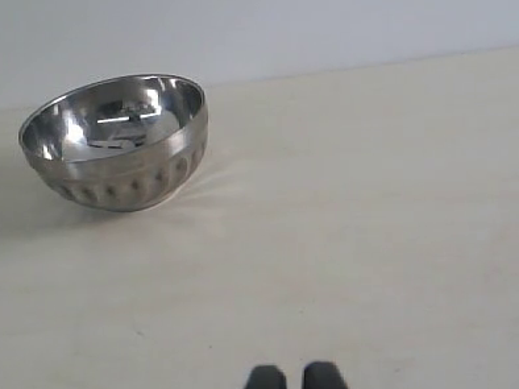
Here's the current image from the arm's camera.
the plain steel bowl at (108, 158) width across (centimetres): 12.0
